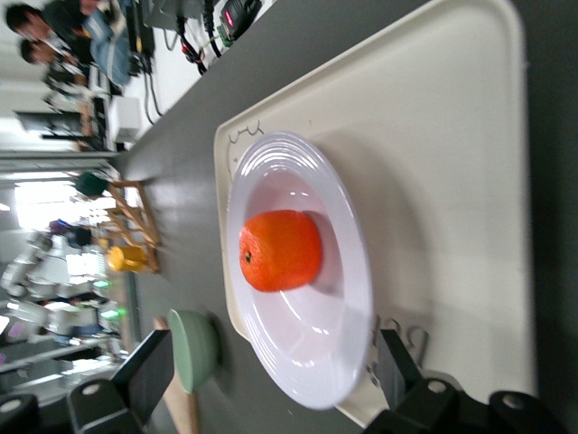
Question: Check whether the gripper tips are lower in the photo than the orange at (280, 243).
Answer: Yes.

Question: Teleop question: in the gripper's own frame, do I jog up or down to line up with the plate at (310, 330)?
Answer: Go down.

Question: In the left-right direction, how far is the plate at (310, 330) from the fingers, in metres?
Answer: 0.030 metres right.

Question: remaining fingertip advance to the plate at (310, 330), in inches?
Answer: 6.1 inches more.

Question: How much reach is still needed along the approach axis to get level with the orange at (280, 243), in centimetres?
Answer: Estimated 11.2 centimetres.

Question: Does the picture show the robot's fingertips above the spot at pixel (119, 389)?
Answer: Yes.

